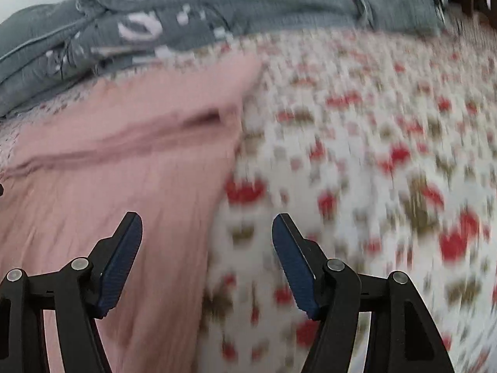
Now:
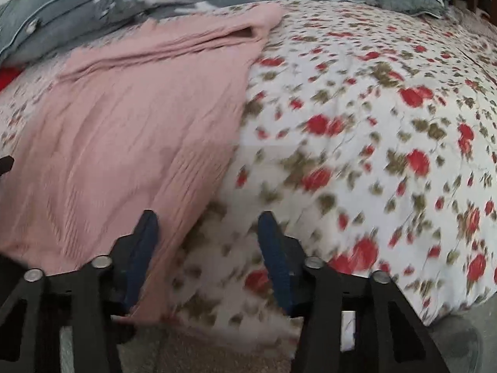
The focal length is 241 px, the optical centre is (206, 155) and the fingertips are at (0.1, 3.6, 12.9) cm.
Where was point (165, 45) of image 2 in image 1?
[106, 140]
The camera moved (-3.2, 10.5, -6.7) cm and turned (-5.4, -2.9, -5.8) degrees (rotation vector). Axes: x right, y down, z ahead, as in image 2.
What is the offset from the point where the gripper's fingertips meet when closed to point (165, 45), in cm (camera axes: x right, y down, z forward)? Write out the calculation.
Match in image 1: (106, 140)
Lens distortion: too large to triangulate
Estimated depth ≈ 30.6 cm
Right of the camera ≈ -5.7 cm
Down from the camera ≈ -15.2 cm
Offset = (right, down, depth) − fingertips = (-5.7, -15.2, 30.6) − (0.1, 3.6, 12.9) = (-5.8, -18.8, 17.7) cm
Between the fingers? no
